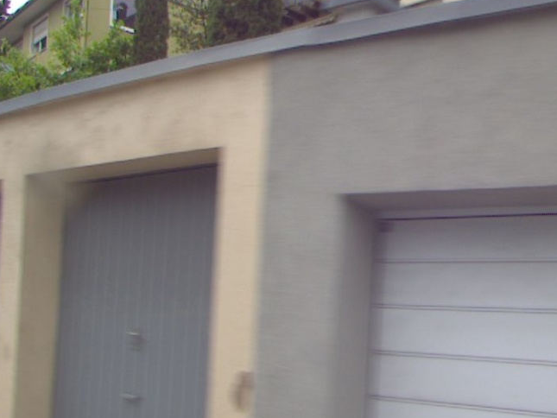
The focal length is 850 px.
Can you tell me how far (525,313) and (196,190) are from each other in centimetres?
284

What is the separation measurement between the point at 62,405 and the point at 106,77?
267 centimetres

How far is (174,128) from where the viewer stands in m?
6.16

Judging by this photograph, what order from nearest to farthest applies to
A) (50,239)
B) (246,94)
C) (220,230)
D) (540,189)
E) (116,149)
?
(540,189)
(246,94)
(220,230)
(116,149)
(50,239)

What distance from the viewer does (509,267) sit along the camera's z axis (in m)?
4.54

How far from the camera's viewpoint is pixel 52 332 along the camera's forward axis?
25.2 feet

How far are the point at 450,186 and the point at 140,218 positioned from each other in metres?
3.17

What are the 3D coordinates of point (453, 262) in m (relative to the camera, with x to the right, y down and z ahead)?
(0.99, 0.28, 4.82)

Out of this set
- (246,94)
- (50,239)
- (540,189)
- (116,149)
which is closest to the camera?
(540,189)

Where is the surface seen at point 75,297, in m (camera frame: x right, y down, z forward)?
(-1.64, 0.73, 7.58)

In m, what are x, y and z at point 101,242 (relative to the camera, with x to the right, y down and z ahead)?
(-1.38, 0.28, 7.34)

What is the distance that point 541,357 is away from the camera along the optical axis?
433 centimetres

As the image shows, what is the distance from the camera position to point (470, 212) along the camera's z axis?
473 cm

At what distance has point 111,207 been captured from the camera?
287 inches

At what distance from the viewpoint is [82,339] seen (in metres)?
7.46

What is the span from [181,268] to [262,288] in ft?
4.55

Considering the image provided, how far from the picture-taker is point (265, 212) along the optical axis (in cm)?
536

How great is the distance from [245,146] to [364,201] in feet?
3.26

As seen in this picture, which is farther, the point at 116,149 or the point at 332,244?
the point at 116,149

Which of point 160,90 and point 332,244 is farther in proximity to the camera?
point 160,90

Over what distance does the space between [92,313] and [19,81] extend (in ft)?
63.5

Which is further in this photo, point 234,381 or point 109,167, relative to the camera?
point 109,167

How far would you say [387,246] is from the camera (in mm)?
5138
